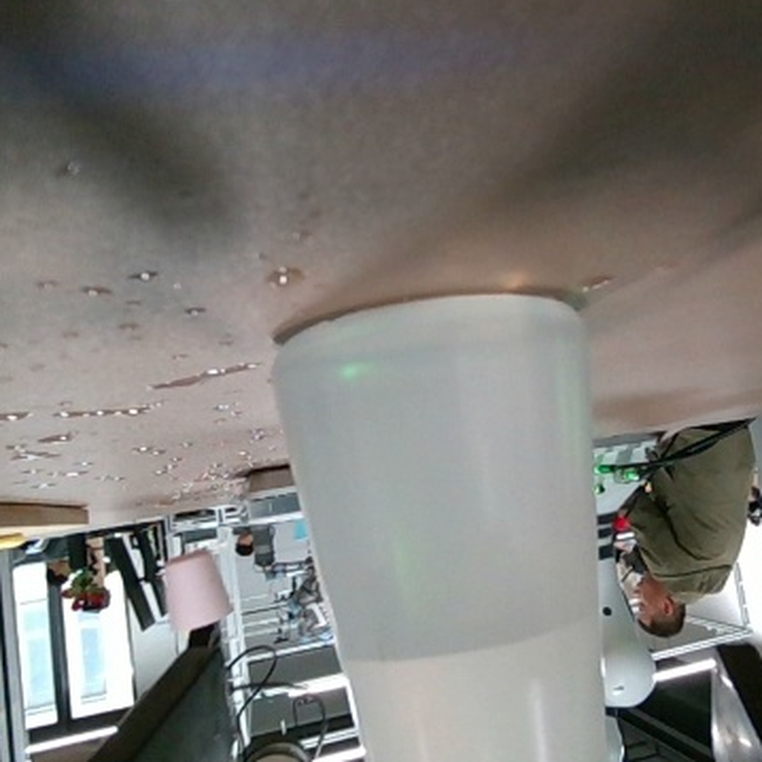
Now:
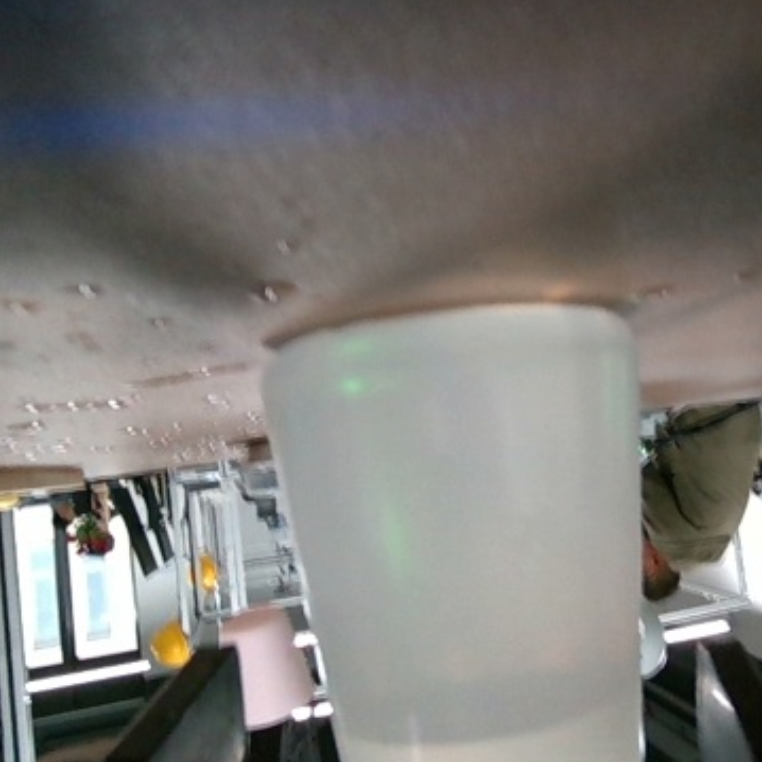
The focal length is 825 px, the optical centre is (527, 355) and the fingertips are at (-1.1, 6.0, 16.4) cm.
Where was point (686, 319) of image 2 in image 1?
[633, 315]
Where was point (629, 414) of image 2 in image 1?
[582, 399]
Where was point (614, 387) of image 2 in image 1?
[567, 373]
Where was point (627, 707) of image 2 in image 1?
[586, 635]
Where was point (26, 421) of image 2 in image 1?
[54, 436]
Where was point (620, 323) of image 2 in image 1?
[570, 312]
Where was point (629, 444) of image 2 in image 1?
[582, 427]
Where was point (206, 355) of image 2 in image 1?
[225, 350]
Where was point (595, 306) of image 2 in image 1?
[547, 296]
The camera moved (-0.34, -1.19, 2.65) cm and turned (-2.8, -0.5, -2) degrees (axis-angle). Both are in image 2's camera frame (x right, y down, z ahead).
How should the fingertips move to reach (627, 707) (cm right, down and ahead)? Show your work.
Same point in image 1: (586, 635)
Lens distortion: small
Without the rotation = (586, 635) rotated by (2.8, 0.5, 2) degrees = (583, 593)
Shift in y = 593 - 707 = -114 px
Pixels from centre = 593 - 355 = 238 px
Depth = (focal length · move down - pixels from centre · move ahead) / shift = (825 · (-1.19) - 238 · 2.65) / (-114) = (-981.75 - 630.7) / (-114) = -1612.45 / (-114) = 14.1 cm
Right of the camera = (x - centre x) · depth / focal length = (627 - 527) · 14.1 / 825 = 1.7 cm
Down from the camera = (y - centre y) · depth / focal length = (707 - 355) · 14.1 / 825 = 6.0 cm
Offset = (right, down, depth) - fingertips = (1.7, 6.0, 14.1) - (-1.1, 6.0, 16.4) = (2.8, 0.0, -2.3) cm
Would closing now pinch that exact spot? maybe
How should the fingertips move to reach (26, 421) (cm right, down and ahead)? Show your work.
Same point in image 1: (54, 436)
Lens distortion: small
Without the rotation = (54, 436) rotated by (2.8, 0.5, 2) degrees = (63, 379)
Shift in y = 379 - 421 = -42 px
Pixels from centre = 379 - 355 = 24 px
Depth = (focal length · move down - pixels from centre · move ahead) / shift = (825 · (-1.19) - 24 · 2.65) / (-42) = (-981.75 - 63.6) / (-42) = -1045.35 / (-42) = 24.9 cm
Right of the camera ≈ -15.3 cm
Down from the camera ≈ 2.0 cm
Offset = (right, down, depth) - fingertips = (-15.3, 2.0, 24.9) - (-1.1, 6.0, 16.4) = (-14.2, -4.0, 8.5) cm
Would closing now pinch that exact spot? no
